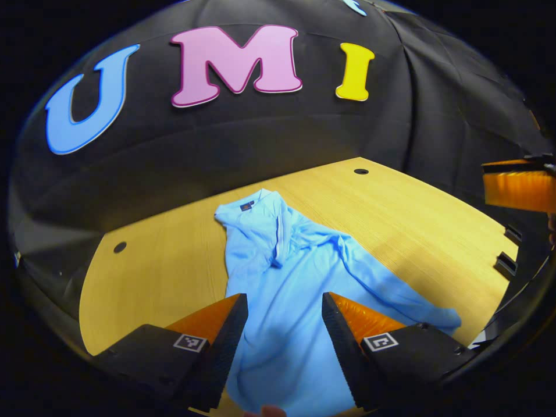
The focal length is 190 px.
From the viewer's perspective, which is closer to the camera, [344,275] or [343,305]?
[343,305]

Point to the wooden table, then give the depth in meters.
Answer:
[412,214], 0.367 meters

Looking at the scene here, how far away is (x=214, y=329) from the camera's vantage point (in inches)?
3.07

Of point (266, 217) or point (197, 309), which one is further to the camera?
point (266, 217)

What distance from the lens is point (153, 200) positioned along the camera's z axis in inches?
19.17

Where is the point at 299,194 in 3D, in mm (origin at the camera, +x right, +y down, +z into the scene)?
(60, -45, 519)

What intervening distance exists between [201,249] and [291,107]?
0.494m

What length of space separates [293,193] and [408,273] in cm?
37.8

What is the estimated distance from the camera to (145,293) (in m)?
0.256

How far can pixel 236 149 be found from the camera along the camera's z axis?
0.509 meters

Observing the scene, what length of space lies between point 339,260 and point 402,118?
0.842 meters

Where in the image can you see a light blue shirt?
[285, 273]

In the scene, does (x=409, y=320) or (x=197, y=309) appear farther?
(x=197, y=309)

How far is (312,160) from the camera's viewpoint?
64.3cm

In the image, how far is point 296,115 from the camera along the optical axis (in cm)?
49.7

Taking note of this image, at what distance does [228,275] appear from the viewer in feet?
0.936

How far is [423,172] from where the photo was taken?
0.701m

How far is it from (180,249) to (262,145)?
39.6cm

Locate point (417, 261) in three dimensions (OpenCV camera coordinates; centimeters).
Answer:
(25.0, 10.6, 25.2)
